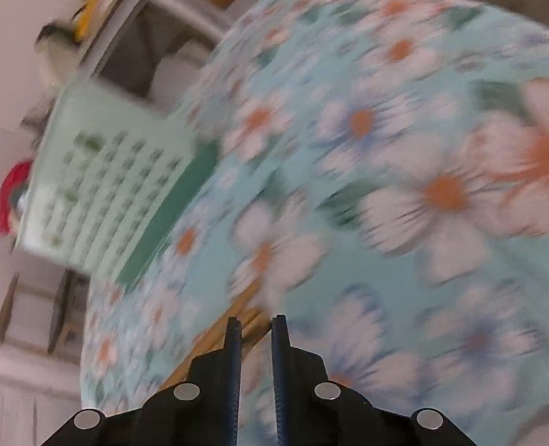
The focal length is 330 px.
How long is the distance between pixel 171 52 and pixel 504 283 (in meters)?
1.615

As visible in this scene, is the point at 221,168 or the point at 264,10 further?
the point at 264,10

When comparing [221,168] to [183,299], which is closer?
[183,299]

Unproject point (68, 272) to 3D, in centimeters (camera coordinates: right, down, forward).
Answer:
(-98.2, 22.2, 133.1)

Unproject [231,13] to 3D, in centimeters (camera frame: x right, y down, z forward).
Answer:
(-20.1, -105.1, 138.3)

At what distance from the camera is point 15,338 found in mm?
1168

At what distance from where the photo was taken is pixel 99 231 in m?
0.276

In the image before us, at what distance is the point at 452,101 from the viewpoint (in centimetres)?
12.7

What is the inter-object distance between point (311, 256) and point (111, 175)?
186 millimetres

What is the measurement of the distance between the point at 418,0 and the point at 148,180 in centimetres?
24.9

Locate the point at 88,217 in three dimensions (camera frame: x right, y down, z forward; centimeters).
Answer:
(-16.8, -0.8, 26.3)

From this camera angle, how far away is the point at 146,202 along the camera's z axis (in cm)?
26.7

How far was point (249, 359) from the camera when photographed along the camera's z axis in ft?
0.485

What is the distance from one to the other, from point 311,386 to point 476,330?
5.6 centimetres

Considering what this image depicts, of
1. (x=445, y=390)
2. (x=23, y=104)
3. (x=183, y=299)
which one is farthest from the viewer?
(x=23, y=104)

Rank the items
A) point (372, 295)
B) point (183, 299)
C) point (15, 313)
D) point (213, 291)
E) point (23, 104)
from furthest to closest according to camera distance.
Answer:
point (23, 104)
point (15, 313)
point (183, 299)
point (213, 291)
point (372, 295)

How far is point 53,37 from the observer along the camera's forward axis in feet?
2.408

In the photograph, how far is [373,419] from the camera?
2.51 inches

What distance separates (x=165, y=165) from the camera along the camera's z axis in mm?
250

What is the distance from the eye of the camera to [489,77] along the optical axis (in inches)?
4.60

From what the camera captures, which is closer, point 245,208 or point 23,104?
point 245,208

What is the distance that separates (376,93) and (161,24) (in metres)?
1.763

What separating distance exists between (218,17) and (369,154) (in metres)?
1.337
